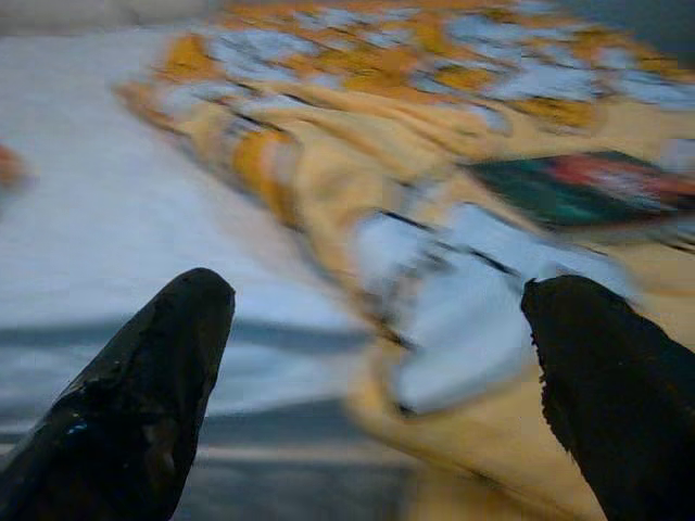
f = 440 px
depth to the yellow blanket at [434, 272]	0.274 metres
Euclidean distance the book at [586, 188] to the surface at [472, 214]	0.148 metres
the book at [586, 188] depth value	0.400 metres
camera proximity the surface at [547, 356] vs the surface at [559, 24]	The surface at [547, 356]
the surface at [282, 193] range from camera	0.362 metres
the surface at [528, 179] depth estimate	0.413 metres
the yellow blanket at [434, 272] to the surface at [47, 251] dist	0.380 metres
